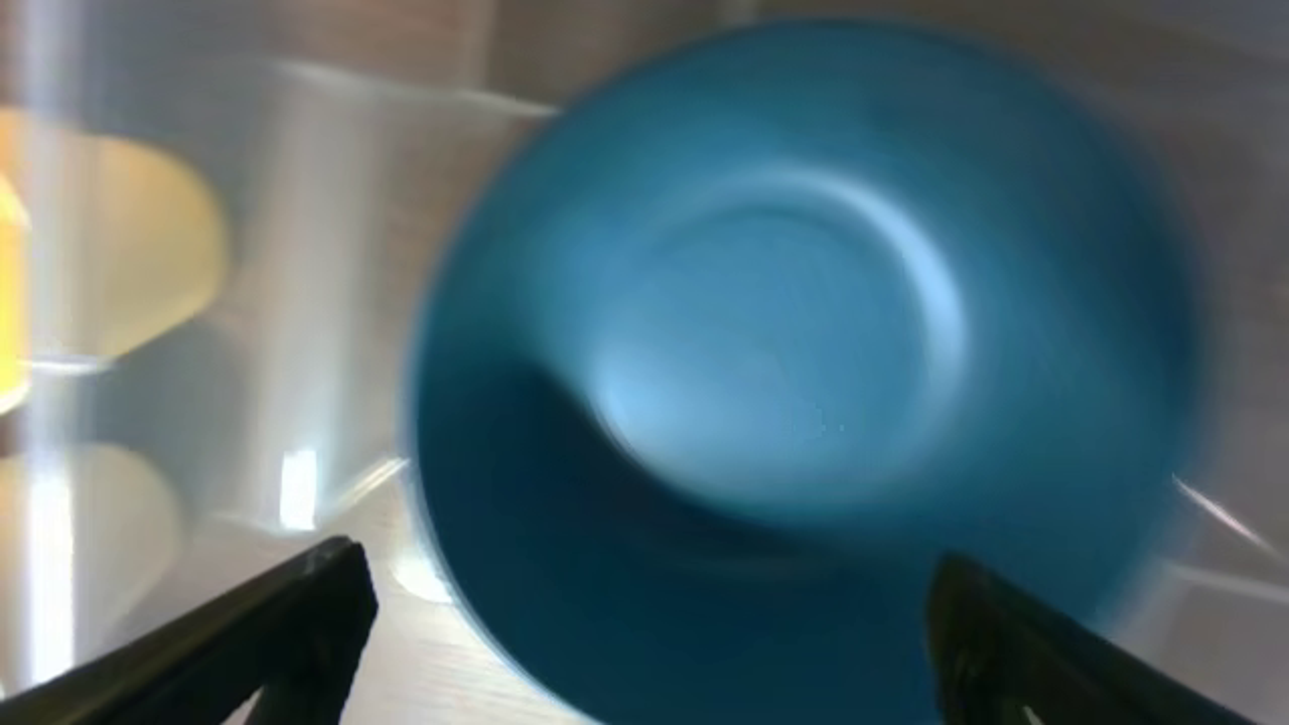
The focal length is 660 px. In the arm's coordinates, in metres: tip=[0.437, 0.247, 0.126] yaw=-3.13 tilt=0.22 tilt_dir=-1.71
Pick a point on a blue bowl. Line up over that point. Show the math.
Blue bowl: pixel (808, 361)
Where the gripper would land: (628, 402)
Offset right in the image ≈ 0.054 m
Offset up in the image ≈ 0.012 m
Image right, in the arm's axes = (cos(yaw), sin(yaw)) = (cos(-3.13), sin(-3.13)) = (-1.000, -0.012)
Image up, in the arm's axes = (-sin(yaw), cos(yaw)) = (0.012, -1.000)
Move = offset right × image right + offset up × image up = 0.054 × (-1.000, -0.012) + 0.012 × (0.012, -1.000) = (-0.054, -0.013) m
Goal = tip + move = (0.437, 0.247) + (-0.054, -0.013) = (0.383, 0.234) m
Length of the move = √((-0.054)² + (-0.013)²) = 0.056 m
Lined up before moving (within 0.02 m)? 0.056 ≥ 0.02, so no
